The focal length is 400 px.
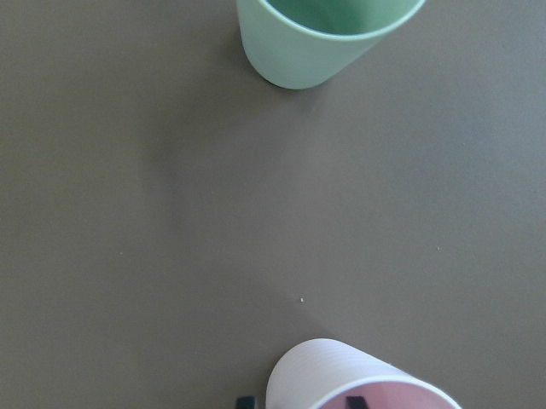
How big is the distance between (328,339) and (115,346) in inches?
4.32

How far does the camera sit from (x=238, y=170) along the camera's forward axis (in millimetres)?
211

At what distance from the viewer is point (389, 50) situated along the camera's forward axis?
0.227 metres

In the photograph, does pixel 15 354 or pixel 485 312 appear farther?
pixel 485 312

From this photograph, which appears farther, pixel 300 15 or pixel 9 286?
pixel 300 15

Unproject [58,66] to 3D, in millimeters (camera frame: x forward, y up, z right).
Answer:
(200, 71, -109)

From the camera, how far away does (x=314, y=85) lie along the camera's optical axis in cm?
21.5

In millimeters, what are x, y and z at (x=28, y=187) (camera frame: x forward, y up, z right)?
(195, 10, -121)

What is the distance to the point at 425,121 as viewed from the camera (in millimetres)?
228

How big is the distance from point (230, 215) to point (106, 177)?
6.6 cm

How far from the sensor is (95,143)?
20.1 cm

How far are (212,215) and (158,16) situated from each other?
0.356ft

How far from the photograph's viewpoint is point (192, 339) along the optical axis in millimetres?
203

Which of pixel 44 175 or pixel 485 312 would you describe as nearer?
pixel 44 175

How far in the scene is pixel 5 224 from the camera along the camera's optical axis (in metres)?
0.193

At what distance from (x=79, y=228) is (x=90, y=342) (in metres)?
0.056

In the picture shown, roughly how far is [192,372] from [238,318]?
0.036m

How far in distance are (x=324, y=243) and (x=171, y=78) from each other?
119 millimetres

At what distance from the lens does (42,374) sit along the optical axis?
192 mm

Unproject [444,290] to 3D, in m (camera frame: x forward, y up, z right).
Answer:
(0.225, -0.048, 0.097)

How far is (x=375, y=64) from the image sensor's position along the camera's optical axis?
22.5 centimetres
